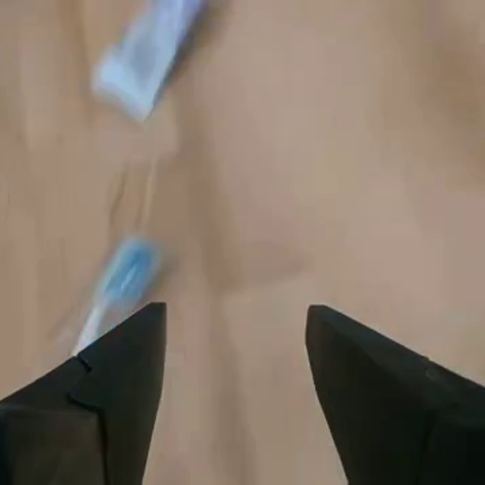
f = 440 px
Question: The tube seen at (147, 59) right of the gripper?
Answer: No.

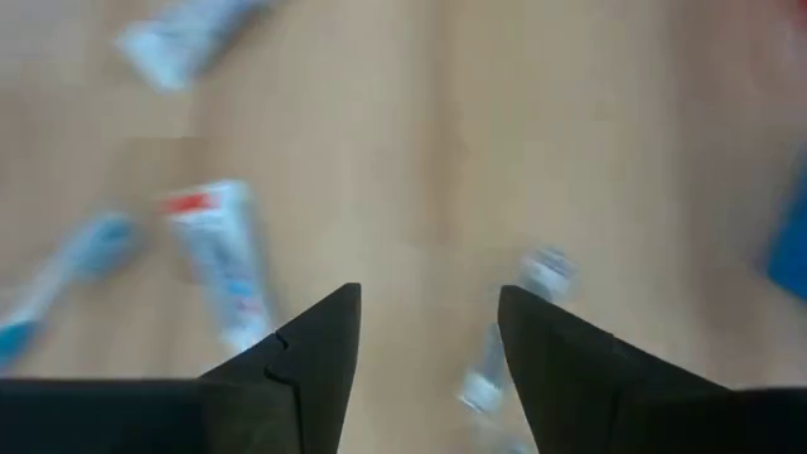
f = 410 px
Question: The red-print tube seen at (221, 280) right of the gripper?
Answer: No.

